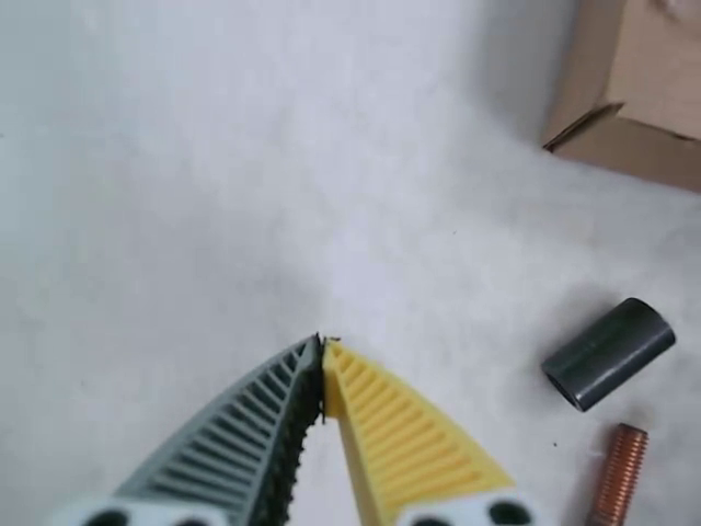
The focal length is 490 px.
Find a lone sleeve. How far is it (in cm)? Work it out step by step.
Position in the image: (607, 353)
Edge pixels: (558, 390), (658, 314)
Apparent size = sqrt((658 - 558)^2 + (390 - 314)^2) = 126 px
Real size ≈ 3.5 cm
Distance = focal length * real size / apparent size = 490 * 3.5 / 126 = 13.6 cm
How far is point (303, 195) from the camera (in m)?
0.16
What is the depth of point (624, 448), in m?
0.15
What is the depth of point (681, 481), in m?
0.15
